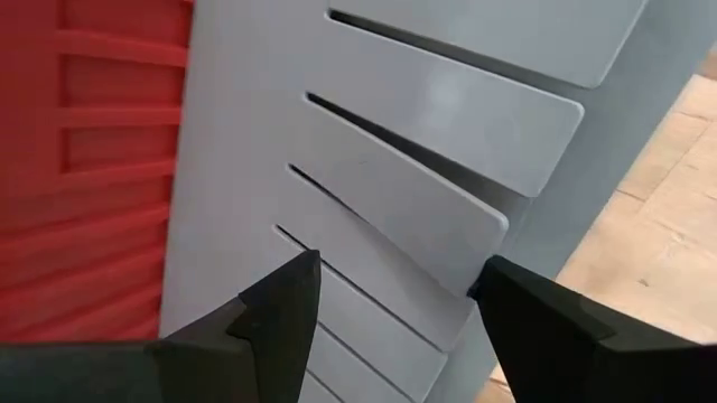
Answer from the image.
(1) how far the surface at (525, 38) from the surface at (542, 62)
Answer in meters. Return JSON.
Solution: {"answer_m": 0.007}
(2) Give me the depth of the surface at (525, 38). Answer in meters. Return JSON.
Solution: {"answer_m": 0.085}
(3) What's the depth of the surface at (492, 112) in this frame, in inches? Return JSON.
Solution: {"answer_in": 3.6}
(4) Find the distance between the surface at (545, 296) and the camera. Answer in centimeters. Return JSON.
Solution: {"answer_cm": 7.3}
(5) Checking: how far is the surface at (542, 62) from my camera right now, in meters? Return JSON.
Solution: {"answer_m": 0.084}
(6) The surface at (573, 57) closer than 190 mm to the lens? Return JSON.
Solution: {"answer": true}
